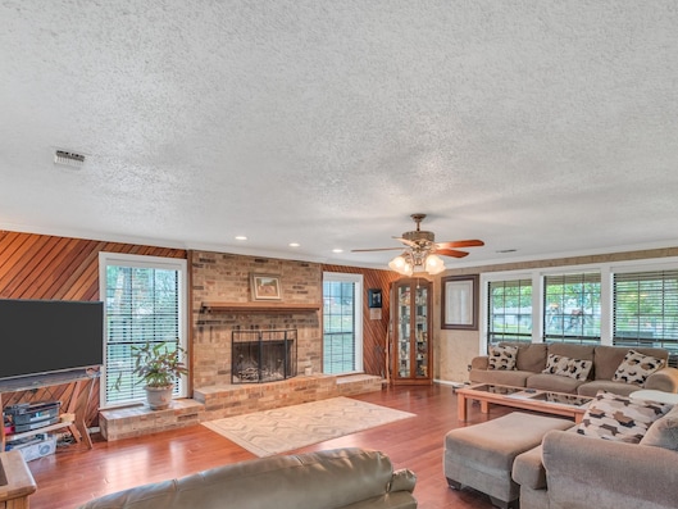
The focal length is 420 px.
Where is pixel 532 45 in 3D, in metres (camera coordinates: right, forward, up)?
(0.65, 1.39, 0.70)

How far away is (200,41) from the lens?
4.58 feet

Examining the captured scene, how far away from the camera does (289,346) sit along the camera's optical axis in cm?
680

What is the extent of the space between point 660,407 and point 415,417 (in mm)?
3212

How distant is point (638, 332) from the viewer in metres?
5.77

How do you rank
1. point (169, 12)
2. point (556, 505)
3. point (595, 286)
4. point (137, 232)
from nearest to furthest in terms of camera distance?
point (169, 12)
point (556, 505)
point (137, 232)
point (595, 286)

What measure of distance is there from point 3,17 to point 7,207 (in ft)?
10.3

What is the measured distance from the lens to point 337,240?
5.52m

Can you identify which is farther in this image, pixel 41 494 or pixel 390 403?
pixel 390 403

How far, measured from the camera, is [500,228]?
15.2 feet

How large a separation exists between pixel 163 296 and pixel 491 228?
4.32 metres

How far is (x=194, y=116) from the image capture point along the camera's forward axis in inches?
76.8

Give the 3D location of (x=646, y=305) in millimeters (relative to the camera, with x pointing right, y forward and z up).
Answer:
(4320, 5730, -721)

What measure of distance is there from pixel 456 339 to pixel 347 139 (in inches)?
261

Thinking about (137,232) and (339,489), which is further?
(137,232)

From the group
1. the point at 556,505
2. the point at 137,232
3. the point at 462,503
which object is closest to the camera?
the point at 556,505

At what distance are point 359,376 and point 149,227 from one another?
4.61 m

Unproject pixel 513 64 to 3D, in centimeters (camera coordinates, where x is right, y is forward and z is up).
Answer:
(63, 150, 68)

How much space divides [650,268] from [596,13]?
228 inches

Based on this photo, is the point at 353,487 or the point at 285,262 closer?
the point at 353,487

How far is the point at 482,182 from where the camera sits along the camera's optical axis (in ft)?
9.63

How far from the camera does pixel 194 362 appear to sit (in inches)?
228

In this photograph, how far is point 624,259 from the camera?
5911 mm
